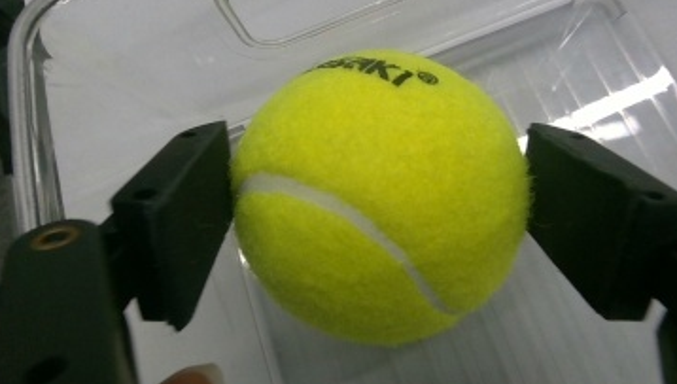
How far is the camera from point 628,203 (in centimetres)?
7.2

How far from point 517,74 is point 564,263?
74mm

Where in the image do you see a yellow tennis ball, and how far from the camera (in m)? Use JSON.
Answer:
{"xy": [381, 193], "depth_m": 0.075}

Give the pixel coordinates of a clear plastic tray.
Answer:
[101, 72]

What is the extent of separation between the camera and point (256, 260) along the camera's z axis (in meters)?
0.093

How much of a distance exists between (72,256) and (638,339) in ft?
0.462

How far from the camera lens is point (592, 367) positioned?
115 mm

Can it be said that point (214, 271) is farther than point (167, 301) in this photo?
Yes

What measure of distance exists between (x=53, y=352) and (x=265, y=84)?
12.0 centimetres

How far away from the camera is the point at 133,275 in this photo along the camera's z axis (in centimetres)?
7.6

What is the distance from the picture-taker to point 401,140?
0.256 ft

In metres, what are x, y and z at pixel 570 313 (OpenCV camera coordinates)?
(0.069, 0.036, 0.119)

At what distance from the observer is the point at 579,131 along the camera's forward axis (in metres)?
0.129

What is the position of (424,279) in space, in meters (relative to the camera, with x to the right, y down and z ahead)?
(0.017, 0.017, 0.080)

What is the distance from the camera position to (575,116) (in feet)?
0.428

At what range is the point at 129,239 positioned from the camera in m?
0.074

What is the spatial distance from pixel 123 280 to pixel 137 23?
5.49 inches

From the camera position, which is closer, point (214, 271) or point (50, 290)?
point (50, 290)
